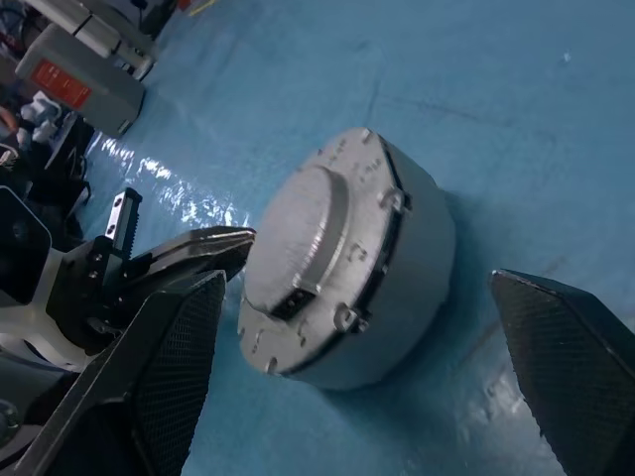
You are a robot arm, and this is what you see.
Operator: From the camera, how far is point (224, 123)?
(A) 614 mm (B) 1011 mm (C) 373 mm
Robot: C
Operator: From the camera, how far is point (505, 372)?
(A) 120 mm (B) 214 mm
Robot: A
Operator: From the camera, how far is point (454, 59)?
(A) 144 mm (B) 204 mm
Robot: B
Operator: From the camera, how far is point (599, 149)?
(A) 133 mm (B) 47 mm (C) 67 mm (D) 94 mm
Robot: A
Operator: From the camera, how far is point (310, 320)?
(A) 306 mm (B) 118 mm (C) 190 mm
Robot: B
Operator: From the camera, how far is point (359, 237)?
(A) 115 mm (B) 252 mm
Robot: A
